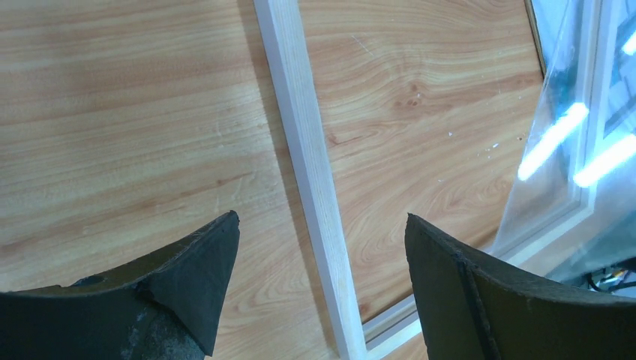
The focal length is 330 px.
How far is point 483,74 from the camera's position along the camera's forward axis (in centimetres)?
27.7

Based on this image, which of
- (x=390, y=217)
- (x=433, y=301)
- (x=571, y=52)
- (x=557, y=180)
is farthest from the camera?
(x=557, y=180)

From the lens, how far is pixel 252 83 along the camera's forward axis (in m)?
0.176

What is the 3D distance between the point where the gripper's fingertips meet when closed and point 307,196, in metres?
0.046

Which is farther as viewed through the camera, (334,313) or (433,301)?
(334,313)

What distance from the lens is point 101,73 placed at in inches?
5.55

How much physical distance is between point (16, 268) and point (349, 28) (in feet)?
0.685

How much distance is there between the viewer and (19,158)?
5.24 inches

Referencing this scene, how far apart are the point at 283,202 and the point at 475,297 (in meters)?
0.138

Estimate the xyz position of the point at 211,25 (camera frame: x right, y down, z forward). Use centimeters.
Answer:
(-5.6, -7.8, 15.9)

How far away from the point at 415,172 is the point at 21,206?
237mm

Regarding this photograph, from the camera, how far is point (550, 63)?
0.317 metres

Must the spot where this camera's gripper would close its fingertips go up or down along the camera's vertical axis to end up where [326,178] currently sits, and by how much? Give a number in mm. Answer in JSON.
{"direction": "up", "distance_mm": 20}

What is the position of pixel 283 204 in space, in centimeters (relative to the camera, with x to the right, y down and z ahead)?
(-2.5, 1.3, 20.3)

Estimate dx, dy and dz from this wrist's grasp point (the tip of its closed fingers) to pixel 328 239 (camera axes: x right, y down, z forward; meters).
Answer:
(0.004, 0.018, 0.053)

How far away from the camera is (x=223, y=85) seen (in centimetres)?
16.9

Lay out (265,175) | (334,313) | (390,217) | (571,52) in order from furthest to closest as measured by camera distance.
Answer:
(571,52), (390,217), (334,313), (265,175)

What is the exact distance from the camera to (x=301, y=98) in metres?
0.170

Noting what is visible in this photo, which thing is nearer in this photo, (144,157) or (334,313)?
(144,157)

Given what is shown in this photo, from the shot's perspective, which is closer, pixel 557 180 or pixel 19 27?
pixel 19 27

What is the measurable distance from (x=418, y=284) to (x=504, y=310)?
0.193 ft

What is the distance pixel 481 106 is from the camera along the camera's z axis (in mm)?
285

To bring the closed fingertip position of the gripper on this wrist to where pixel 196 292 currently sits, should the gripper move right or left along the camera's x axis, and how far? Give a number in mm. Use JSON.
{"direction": "left", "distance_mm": 37}

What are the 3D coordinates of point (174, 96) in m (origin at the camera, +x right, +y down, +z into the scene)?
(-0.073, -0.043, 0.158)

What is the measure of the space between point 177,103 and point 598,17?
38.6 centimetres

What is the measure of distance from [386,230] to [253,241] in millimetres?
110

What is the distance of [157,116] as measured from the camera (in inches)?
6.14
